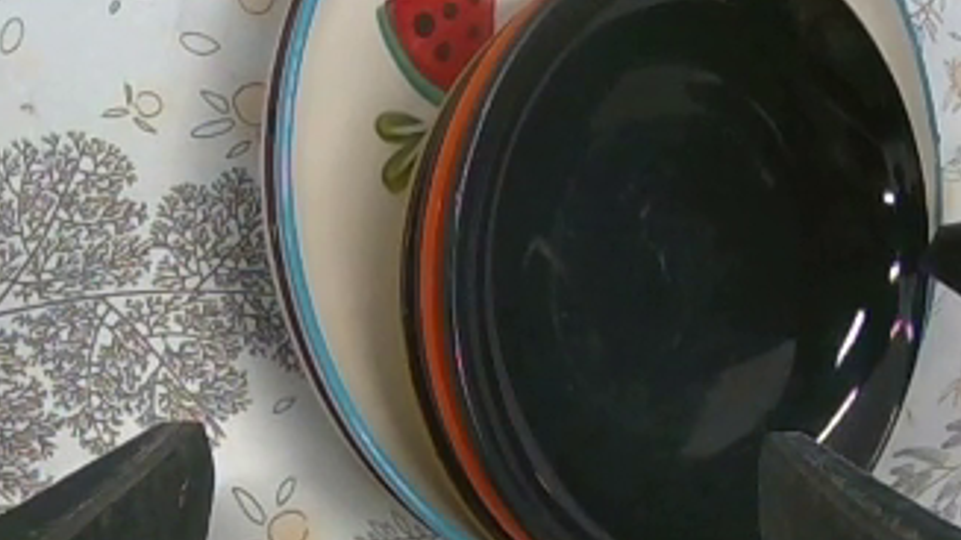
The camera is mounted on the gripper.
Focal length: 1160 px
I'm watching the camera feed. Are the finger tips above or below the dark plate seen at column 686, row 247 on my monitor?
below
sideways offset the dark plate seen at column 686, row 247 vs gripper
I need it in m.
right: 0.046 m
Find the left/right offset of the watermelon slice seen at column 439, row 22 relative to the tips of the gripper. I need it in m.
left: 0.011 m
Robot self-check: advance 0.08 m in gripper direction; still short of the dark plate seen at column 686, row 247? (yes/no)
yes
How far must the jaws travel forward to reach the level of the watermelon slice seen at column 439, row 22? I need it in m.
0.135 m
